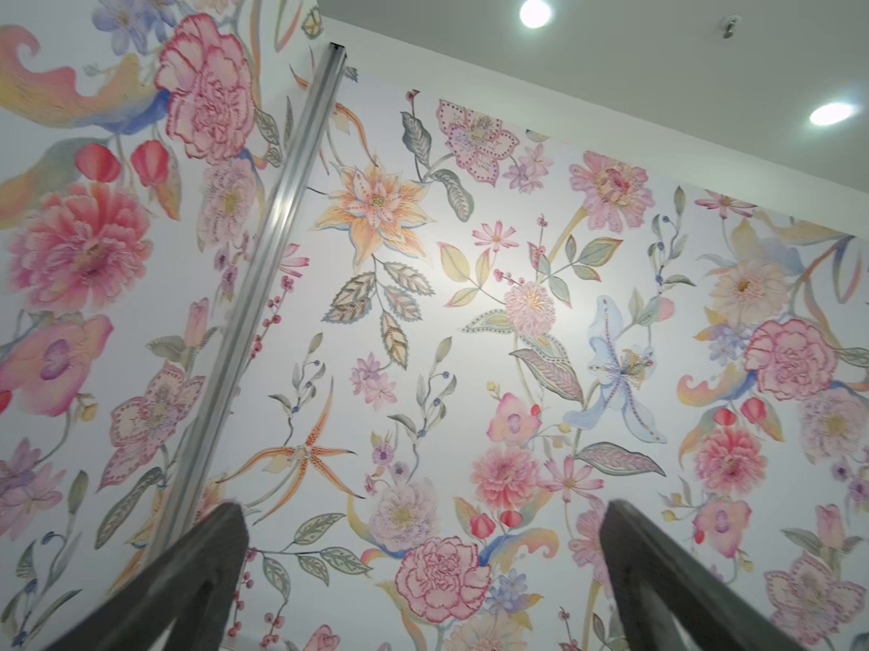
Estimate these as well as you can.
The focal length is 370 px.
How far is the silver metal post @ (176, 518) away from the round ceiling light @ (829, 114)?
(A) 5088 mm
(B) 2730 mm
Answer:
B
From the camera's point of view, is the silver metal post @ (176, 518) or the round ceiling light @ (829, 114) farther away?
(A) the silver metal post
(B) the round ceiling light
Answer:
B
